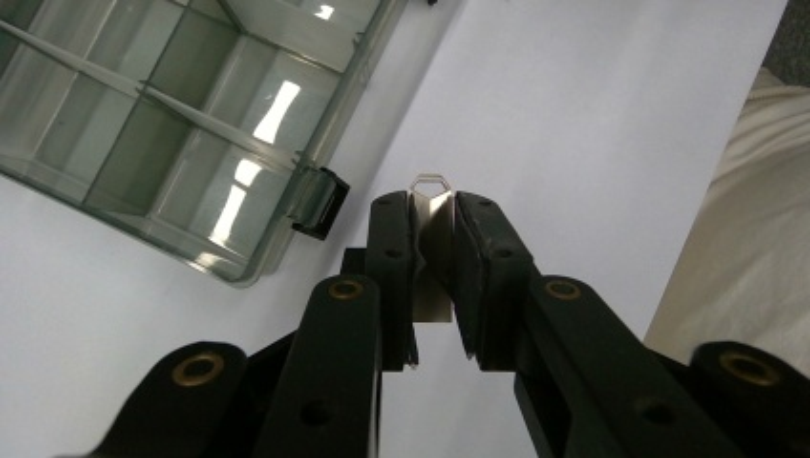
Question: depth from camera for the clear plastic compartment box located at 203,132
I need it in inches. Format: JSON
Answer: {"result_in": 7.4}

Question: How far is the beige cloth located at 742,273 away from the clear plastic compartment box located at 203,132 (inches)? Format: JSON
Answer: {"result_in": 10.1}

